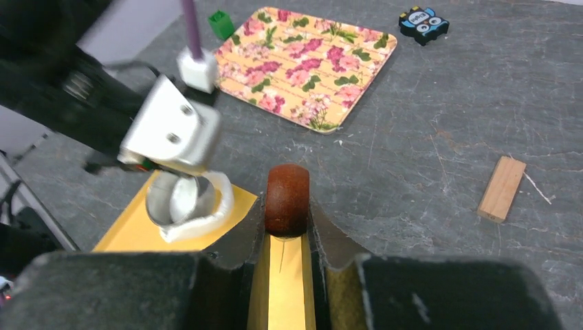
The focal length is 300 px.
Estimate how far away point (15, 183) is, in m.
0.470
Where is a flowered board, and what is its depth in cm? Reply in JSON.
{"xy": [300, 61], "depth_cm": 50.3}
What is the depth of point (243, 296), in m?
0.053
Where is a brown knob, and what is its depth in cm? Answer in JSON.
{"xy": [288, 179], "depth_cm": 10.2}
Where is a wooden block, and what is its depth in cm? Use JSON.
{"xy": [502, 185], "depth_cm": 32.0}
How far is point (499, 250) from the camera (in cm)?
30.3
